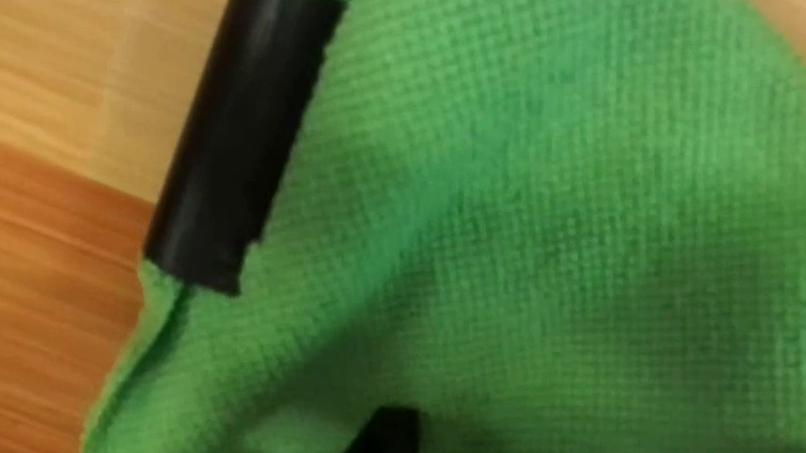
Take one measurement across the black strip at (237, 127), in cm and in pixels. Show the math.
Physical size: about 1.6 cm
Edges: (190, 110), (291, 146)
Size in the image = sqrt((291 - 190)^2 + (146 - 110)^2) = 107 px
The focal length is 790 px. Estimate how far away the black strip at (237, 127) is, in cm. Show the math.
Distance from the camera = focal length * physical size / size in the image = 790 * 1.6 / 107 = 11.8 cm
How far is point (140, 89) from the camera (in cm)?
14.2
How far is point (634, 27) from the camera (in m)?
0.124
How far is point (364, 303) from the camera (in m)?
0.137
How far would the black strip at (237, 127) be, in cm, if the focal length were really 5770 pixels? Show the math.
Distance from the camera = focal length * physical size / size in the image = 5770 * 1.6 / 107 = 86.3 cm
